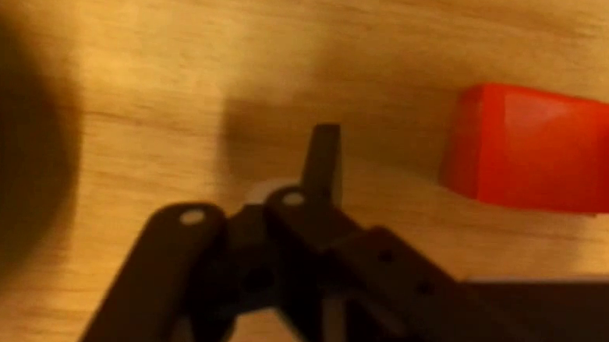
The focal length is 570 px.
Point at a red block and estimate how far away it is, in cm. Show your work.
Position in the image: (532, 155)
Endpoints: (529, 208), (545, 91)
Size in the image = sqrt((545 - 529)**2 + (208 - 91)**2) = 118 px
Actual size ~ 3.2 cm
Depth = focal length * actual size / size in the image = 570 * 3.2 / 118 = 15.5 cm
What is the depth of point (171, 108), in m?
0.175
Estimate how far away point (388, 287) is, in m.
0.085
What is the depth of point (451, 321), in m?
0.077
